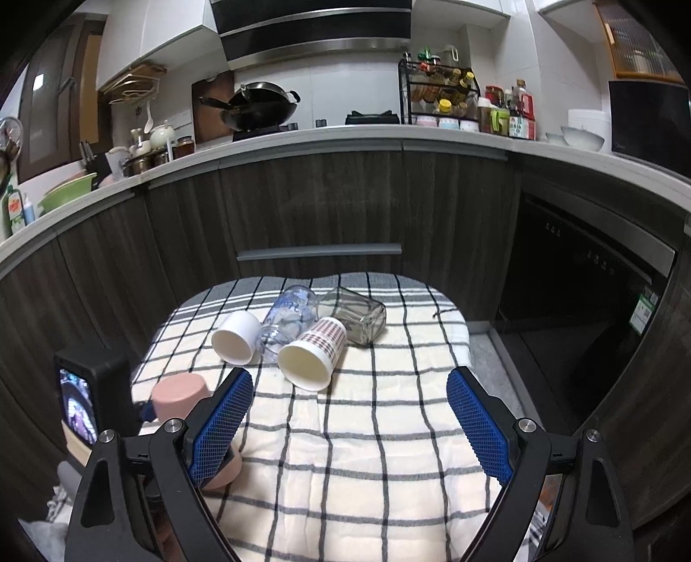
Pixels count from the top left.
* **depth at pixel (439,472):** 8.8 inches.
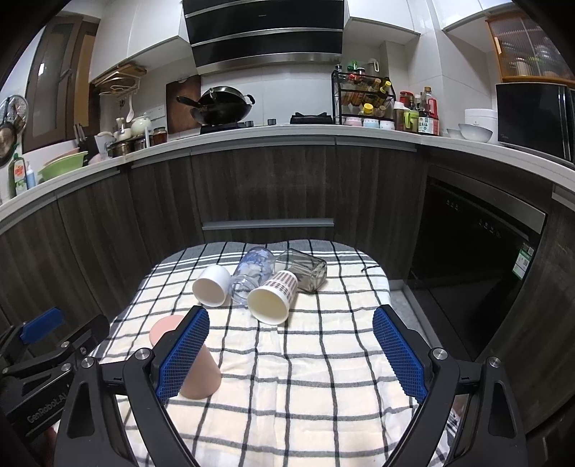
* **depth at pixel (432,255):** 31.2 inches.
